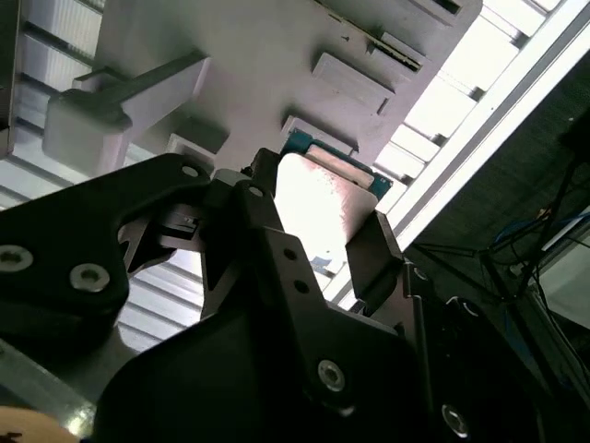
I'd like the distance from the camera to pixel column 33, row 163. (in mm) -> 321
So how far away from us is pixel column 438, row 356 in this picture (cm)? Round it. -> 8
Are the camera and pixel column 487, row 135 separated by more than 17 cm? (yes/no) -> yes
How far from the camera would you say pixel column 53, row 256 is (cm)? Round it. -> 7
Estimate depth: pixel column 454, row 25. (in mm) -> 210
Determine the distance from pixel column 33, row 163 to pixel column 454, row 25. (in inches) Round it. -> 14
